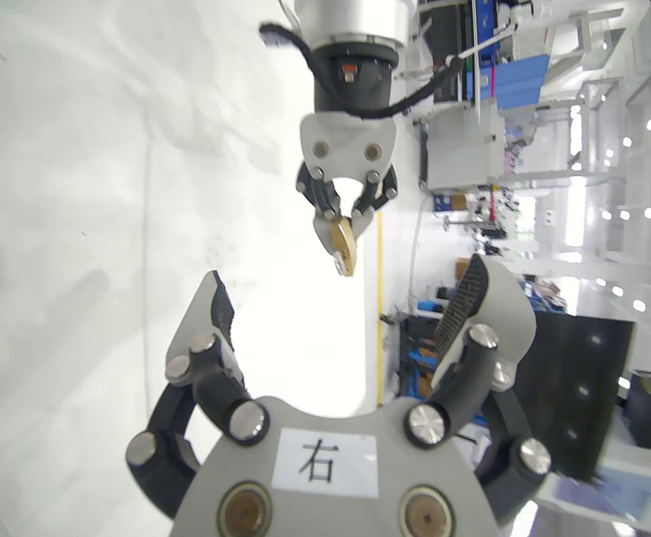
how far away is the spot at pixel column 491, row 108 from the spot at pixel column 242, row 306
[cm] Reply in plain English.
The distance of the spot at pixel column 242, row 306 from the spot at pixel column 491, row 108 is about 350.5 centimetres.
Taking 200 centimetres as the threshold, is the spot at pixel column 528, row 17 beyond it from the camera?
Yes.
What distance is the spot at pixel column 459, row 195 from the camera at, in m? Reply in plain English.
From where the picture was taken, the spot at pixel column 459, row 195 is about 3.663 metres away.
